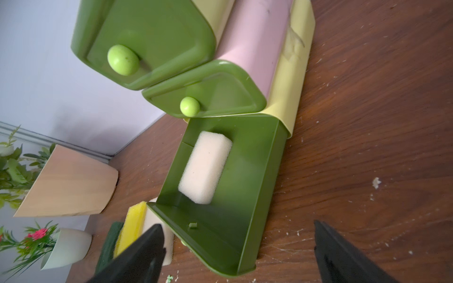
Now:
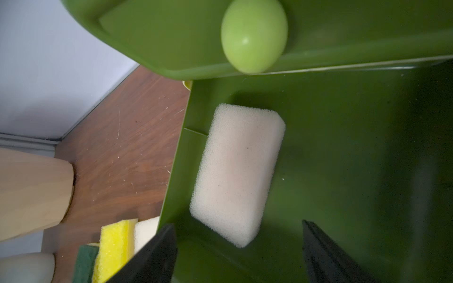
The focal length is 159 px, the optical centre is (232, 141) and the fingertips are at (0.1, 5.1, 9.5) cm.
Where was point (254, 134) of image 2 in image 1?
[213, 146]
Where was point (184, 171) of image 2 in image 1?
[178, 166]
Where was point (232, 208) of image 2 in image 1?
[197, 183]
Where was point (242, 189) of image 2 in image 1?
[203, 174]
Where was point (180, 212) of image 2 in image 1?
[173, 189]
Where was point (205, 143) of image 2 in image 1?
[191, 151]
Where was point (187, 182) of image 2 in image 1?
[179, 173]
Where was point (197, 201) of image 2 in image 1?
[182, 182]
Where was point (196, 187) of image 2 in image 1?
[183, 174]
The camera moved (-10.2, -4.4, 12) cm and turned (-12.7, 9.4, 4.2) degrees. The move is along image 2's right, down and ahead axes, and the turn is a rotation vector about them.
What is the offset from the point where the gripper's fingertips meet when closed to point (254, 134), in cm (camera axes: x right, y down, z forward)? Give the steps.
Match in image 1: (213, 146)
Lens distortion: small
Corrected for the turn = (213, 146) rotated by (12.7, -9.4, -4.2) degrees = (184, 112)
Disparity in x = 184 − 254 = -70 px
Pixels from centre = 184 − 232 = -48 px
Depth = (focal length × move right − pixels from centre × move ahead) ÷ disparity = (159 × (-10.2) − (-48) × 12) ÷ (-70) = (-1621.8 − (-576)) ÷ (-70) = -1045.8 ÷ (-70) = 14.9 cm
Right of the camera = (x − centre x) × depth ÷ focal length = (254 − 232) × 14.9 ÷ 159 = 2.1 cm
Down from the camera = (y − centre y) × depth ÷ focal length = (134 − 141) × 14.9 ÷ 159 = -0.7 cm
From the fingertips = (right, down, depth) − fingertips = (2.1, -0.7, 14.9) − (0.1, 5.1, 9.5) = (2.0, -5.8, 5.4) cm
If I closed now, would that point be between the fingertips? no
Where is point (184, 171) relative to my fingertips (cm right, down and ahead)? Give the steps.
Match in image 1: (178, 166)
Lens distortion: small
Corrected for the turn = (178, 166) rotated by (12.7, -9.4, -4.2) degrees = (149, 136)
Disparity in x = 149 − 184 = -35 px
Pixels from centre = 149 − 232 = -83 px
Depth = (focal length × move right − pixels from centre × move ahead) ÷ disparity = (159 × (-10.2) − (-83) × 12) ÷ (-35) = (-1621.8 − (-996)) ÷ (-35) = -625.8 ÷ (-35) = 17.9 cm
Right of the camera ≈ -5.3 cm
Down from the camera ≈ 3.2 cm
From the fingertips = (right, down, depth) − fingertips = (-5.3, 3.2, 17.9) − (0.1, 5.1, 9.5) = (-5.4, -1.9, 8.4) cm
If I closed now, would that point be between the fingertips? no
